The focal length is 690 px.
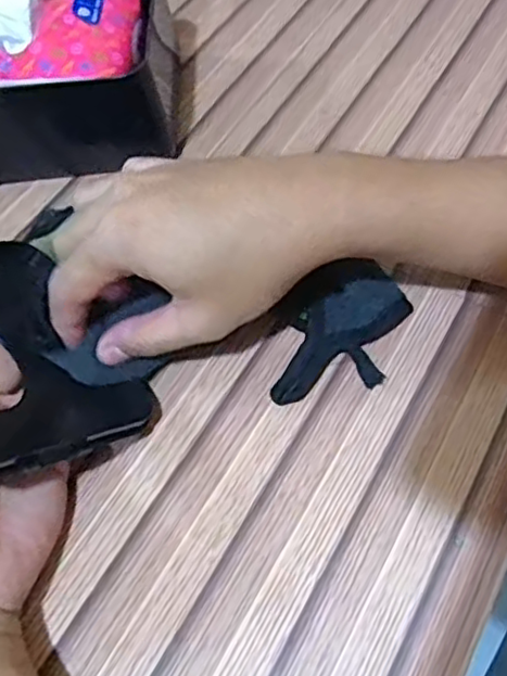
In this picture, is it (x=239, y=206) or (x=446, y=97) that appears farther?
(x=446, y=97)

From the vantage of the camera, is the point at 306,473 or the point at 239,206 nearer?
the point at 239,206

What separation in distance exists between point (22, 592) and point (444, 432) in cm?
19.3

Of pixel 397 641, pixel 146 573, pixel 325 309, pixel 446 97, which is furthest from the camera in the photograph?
pixel 446 97

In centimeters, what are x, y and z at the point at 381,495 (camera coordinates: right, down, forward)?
(6.0, 7.2, 32.1)

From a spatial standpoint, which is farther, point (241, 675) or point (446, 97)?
point (446, 97)

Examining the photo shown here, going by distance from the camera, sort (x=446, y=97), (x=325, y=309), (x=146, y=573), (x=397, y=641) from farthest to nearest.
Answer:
(x=446, y=97) → (x=325, y=309) → (x=146, y=573) → (x=397, y=641)

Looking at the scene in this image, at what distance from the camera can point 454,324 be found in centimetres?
35.4

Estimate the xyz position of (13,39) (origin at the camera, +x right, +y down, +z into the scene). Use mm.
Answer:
(-137, -174, 409)

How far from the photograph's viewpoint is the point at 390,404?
1.118ft

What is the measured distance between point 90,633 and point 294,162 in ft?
0.723

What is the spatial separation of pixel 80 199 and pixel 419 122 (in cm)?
22.3

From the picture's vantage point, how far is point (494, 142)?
413 millimetres

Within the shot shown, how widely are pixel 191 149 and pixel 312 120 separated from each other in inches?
3.18

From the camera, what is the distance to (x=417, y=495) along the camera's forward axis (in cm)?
31.6

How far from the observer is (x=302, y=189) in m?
0.296

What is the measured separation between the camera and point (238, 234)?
29.6 centimetres

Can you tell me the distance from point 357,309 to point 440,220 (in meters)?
0.076

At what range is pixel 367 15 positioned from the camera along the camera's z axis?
0.493 metres

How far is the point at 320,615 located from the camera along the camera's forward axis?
30.3cm

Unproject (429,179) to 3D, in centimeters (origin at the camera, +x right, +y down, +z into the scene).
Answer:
(8.0, -7.3, 30.3)

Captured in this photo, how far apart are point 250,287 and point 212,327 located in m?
0.026

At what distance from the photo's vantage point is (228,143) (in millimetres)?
448
